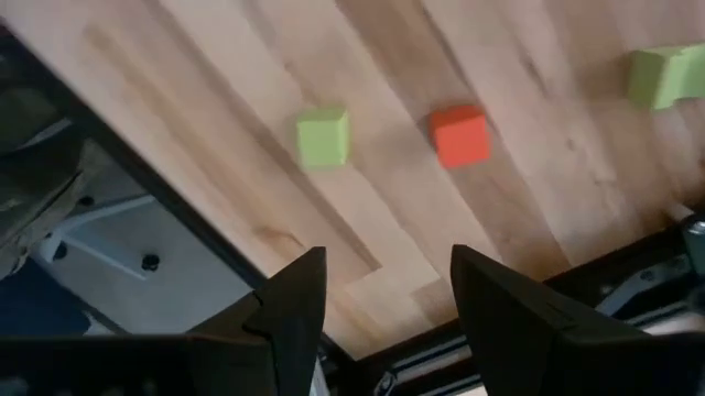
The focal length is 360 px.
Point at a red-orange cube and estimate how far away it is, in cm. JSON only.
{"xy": [459, 135], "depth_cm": 21.6}
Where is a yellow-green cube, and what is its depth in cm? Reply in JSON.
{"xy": [325, 136], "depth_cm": 22.1}
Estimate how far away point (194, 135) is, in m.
0.258
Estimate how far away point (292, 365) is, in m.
0.072
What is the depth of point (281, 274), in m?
0.085
